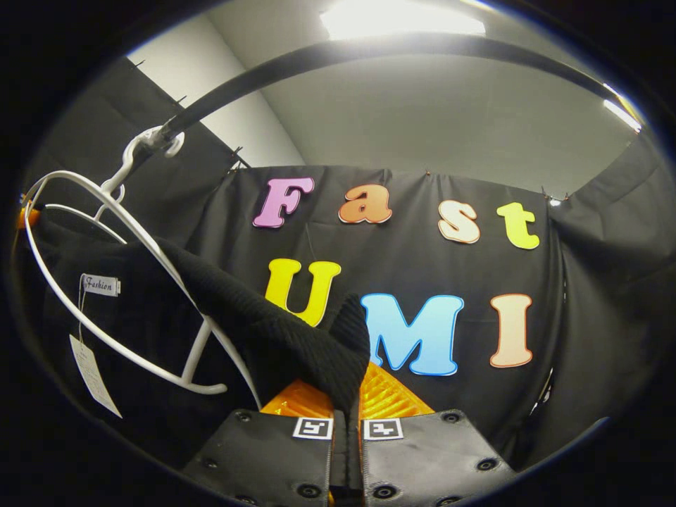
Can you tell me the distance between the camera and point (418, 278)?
2.381 ft

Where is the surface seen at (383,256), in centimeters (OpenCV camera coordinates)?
(16.4, 1.3, 80.1)

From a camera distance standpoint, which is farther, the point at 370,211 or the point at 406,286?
the point at 370,211

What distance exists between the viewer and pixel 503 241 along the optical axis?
70.4cm

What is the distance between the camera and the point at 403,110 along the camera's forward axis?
146.9cm

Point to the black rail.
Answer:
(333, 53)

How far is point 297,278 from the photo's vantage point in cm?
82.3

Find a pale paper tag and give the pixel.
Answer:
(94, 374)

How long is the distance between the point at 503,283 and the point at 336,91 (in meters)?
1.880

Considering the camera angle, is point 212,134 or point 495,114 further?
point 495,114

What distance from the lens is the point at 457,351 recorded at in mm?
560

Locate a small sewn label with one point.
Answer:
(101, 284)

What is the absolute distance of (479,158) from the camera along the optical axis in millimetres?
1757

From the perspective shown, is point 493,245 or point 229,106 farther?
point 229,106

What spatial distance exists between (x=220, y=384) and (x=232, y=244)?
0.904 metres

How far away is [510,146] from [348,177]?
183.3 centimetres

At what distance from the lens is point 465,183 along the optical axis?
2.973 ft

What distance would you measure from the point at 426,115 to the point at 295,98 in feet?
3.723

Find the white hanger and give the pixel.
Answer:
(129,302)

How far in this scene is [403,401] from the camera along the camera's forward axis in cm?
7.4

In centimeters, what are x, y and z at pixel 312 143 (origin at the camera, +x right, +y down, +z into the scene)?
(-28.0, -130.7, 209.1)
